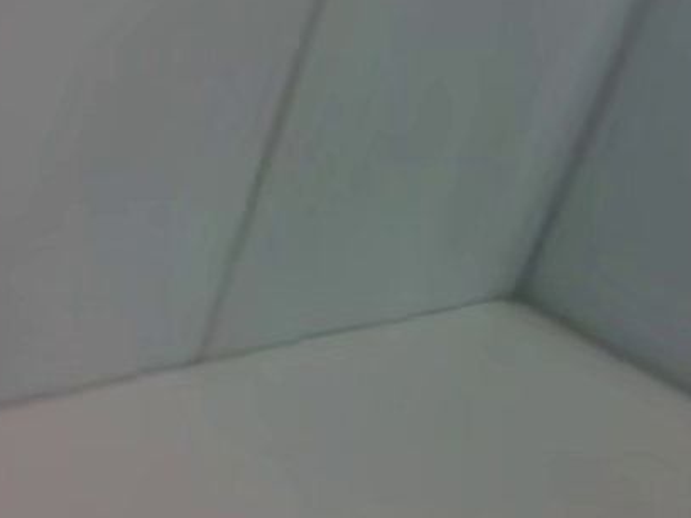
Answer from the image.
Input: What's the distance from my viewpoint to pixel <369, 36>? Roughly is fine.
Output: From the lens, pixel <369, 36> is about 54 cm away.
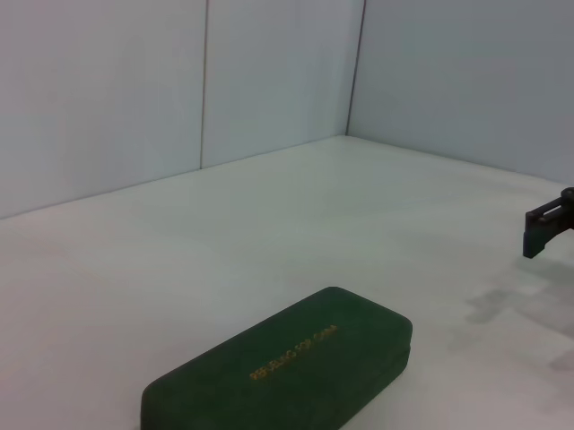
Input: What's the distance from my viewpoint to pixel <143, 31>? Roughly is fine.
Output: From the lens, pixel <143, 31> is about 55 cm away.
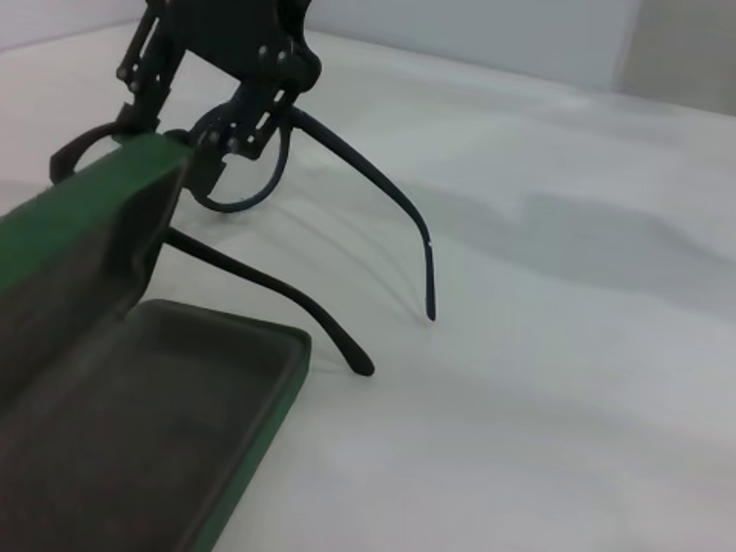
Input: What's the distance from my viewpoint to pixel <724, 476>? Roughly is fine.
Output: From the lens, pixel <724, 476> is about 31 cm away.
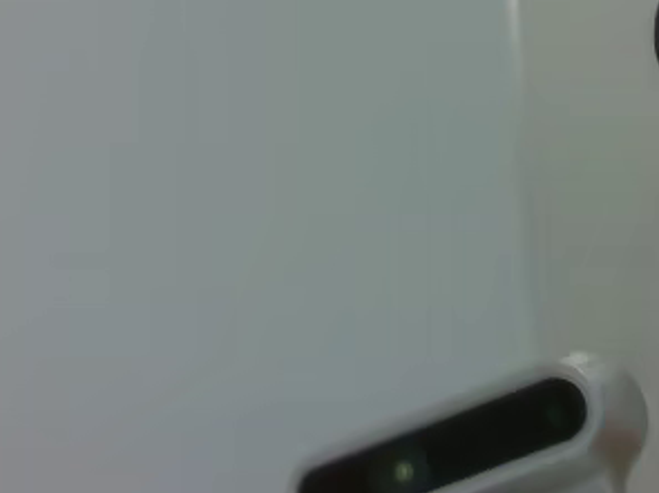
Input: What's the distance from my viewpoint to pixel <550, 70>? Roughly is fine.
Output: From the lens, pixel <550, 70> is about 188 cm away.
